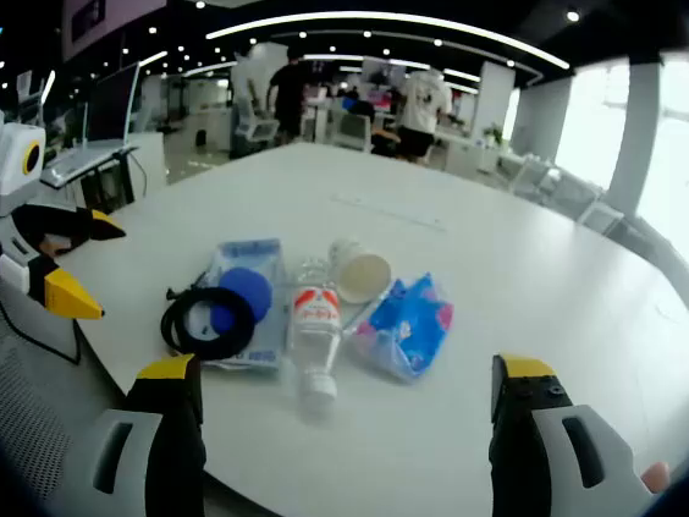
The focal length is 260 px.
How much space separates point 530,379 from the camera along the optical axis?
0.238 ft

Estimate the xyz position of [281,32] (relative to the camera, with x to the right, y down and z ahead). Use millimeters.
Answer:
(-1335, -4762, 3802)

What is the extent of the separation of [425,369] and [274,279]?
22.2 cm

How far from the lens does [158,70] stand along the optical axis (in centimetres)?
309.3

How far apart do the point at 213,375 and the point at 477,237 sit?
1.877 feet

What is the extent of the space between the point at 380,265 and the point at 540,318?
29.9 centimetres

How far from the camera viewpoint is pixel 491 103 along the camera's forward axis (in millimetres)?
4097

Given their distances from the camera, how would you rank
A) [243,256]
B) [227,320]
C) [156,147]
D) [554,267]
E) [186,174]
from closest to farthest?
[227,320]
[243,256]
[554,267]
[156,147]
[186,174]

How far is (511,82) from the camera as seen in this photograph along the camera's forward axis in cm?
367.5

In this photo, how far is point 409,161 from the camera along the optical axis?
8.576ft

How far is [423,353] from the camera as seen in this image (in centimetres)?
26.5

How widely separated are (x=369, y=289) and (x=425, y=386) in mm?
145

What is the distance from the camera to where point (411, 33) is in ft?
11.329

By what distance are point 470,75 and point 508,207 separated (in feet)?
18.388

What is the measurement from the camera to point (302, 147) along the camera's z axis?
1.122m

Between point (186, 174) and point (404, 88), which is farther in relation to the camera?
point (186, 174)

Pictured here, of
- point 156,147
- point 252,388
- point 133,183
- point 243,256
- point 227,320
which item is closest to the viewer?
point 252,388

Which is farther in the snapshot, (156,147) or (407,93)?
(407,93)

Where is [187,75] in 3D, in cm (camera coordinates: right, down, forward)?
(-318.7, -365.9, 352.5)

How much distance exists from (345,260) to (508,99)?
6.015 m

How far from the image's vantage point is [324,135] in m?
3.514

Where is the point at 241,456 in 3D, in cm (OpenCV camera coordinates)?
(-8.6, 16.9, 15.9)

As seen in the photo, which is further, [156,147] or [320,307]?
[156,147]
